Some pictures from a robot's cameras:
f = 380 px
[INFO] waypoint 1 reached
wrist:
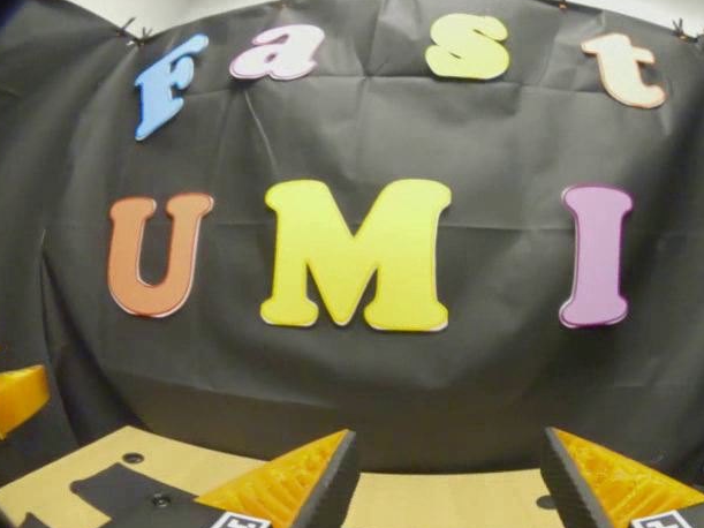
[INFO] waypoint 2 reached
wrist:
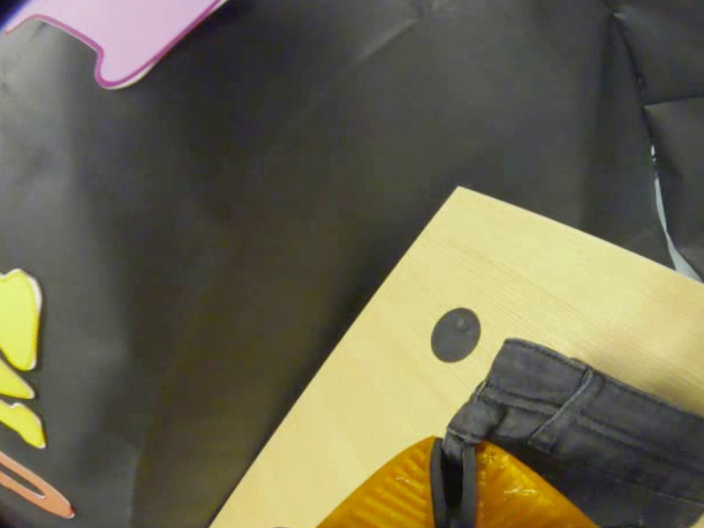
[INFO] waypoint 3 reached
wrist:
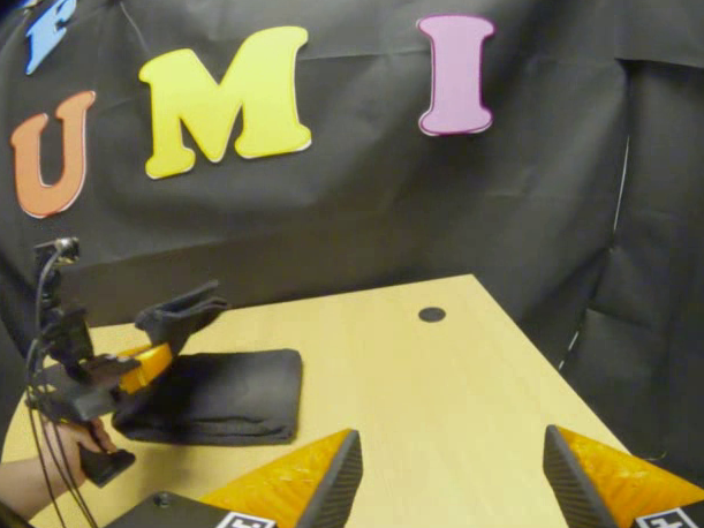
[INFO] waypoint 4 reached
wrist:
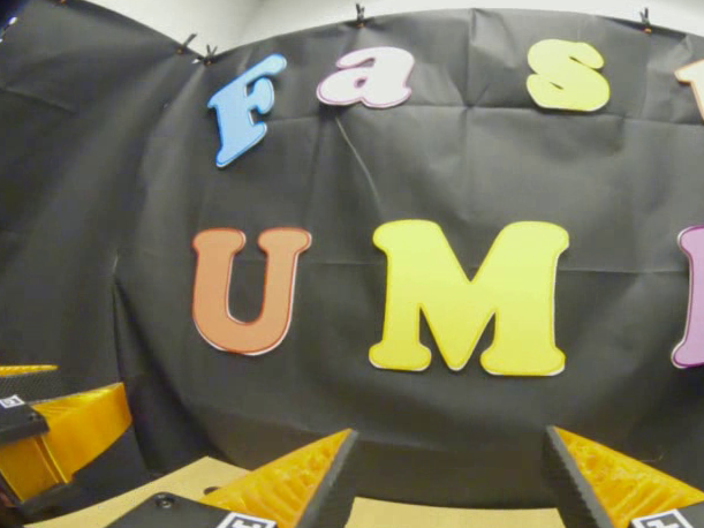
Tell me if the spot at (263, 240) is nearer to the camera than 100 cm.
Yes.
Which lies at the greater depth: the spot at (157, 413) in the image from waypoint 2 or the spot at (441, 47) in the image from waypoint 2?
spot at (157, 413) in the image from waypoint 2
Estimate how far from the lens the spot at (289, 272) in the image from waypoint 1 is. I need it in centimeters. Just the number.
70.7
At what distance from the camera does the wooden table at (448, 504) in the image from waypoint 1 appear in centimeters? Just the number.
52.3
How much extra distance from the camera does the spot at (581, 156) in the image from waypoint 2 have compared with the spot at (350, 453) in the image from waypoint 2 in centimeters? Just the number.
6.8
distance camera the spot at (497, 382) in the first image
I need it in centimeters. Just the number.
61.8
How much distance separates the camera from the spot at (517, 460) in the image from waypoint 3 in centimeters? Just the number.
37.1
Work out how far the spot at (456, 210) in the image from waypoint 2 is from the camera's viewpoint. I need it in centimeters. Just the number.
43.3
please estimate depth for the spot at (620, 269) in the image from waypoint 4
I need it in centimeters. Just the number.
52.1
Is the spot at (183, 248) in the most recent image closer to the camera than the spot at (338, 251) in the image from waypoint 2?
No.
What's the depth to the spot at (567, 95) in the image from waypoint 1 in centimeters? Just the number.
65.9
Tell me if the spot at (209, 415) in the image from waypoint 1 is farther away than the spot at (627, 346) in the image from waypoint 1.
Yes.
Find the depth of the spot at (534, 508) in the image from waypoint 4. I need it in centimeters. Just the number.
52.9
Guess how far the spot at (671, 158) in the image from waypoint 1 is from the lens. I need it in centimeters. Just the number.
57.1
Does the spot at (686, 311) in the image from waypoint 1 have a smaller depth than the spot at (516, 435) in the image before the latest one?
No.
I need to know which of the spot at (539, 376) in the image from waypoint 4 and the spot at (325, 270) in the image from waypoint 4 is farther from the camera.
spot at (325, 270) in the image from waypoint 4
